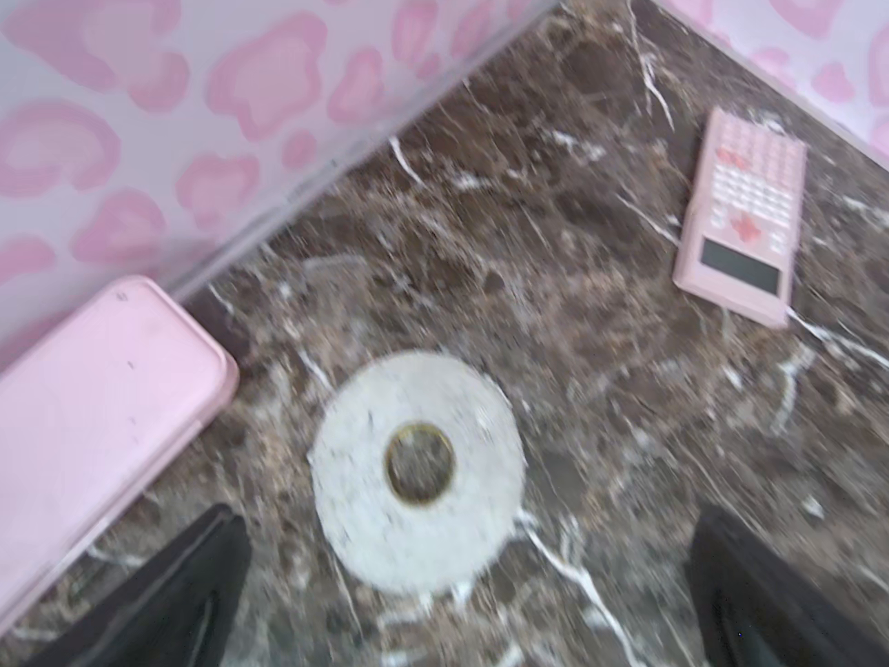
Depth to the pink calculator at pixel (743,211), please. Answer in millimeters. Roughly is fine. Number only.
351
How much jaw opening does the pink calculator at pixel (743,211) require? Answer in millimeters. Roughly is fine. Number only.
86
